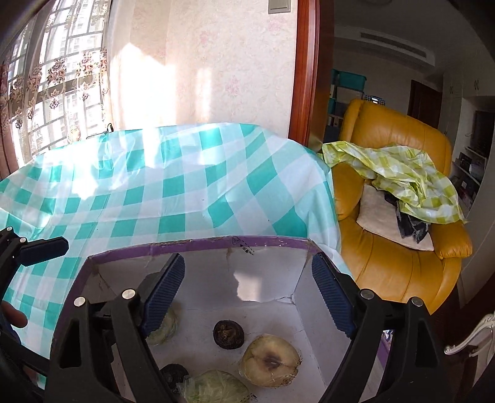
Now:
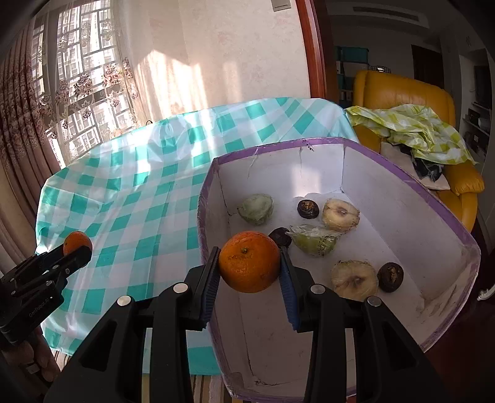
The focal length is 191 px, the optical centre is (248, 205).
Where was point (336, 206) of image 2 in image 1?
[265, 353]
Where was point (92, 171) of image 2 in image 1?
[31, 185]
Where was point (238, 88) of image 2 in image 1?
[208, 101]
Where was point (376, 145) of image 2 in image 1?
[357, 188]
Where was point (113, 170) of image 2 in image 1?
[51, 187]
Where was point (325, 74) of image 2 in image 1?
[314, 99]
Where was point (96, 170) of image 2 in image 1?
[36, 184]
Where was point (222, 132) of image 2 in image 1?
[164, 162]
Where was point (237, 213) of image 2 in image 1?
hidden
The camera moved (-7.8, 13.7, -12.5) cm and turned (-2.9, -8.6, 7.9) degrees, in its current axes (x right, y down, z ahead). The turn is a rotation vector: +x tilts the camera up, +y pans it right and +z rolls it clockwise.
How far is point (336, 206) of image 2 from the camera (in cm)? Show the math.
Same point in image 1: (265, 353)
Lens distortion: too large to triangulate
Depth ≈ 27.8 cm
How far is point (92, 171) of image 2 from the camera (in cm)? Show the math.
Same point in image 1: (31, 185)
Lens distortion: too large to triangulate
Depth ≈ 51.6 cm
